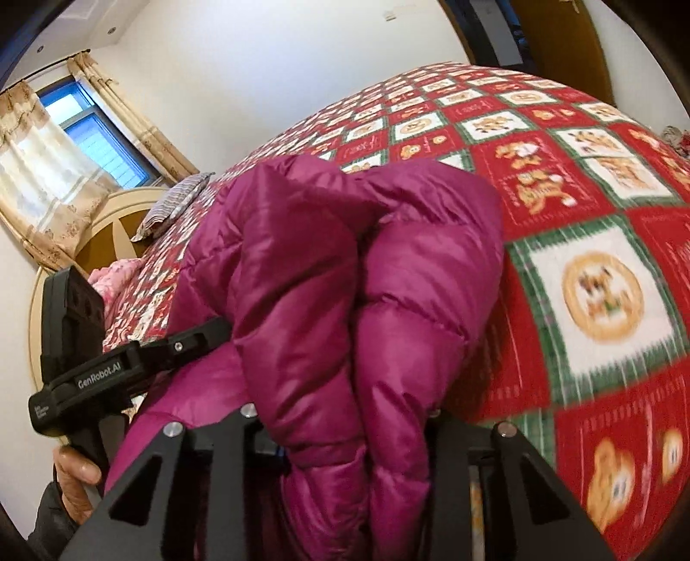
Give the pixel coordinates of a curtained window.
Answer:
[83,129]

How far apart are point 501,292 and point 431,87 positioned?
0.616m

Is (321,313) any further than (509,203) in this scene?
No

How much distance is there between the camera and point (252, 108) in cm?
173.4

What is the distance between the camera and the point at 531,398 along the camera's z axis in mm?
84

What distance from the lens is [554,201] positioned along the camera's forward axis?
0.423 ft

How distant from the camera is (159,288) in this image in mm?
539

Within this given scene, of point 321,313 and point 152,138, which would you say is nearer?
point 321,313

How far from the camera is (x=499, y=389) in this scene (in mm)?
95

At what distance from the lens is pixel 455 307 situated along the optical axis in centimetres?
8.0

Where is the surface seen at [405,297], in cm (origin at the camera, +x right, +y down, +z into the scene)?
(2.2, 0.1, 8.2)

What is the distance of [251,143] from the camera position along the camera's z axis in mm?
1981

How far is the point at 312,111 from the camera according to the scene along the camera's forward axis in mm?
1784

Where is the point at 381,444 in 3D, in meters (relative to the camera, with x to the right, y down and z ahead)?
(0.012, 0.041, 0.064)

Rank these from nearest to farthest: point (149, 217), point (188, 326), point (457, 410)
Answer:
point (457, 410) < point (188, 326) < point (149, 217)

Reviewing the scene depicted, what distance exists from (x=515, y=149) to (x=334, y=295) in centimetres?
24.1

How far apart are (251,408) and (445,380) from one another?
0.066 m

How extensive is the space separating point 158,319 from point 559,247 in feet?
1.779
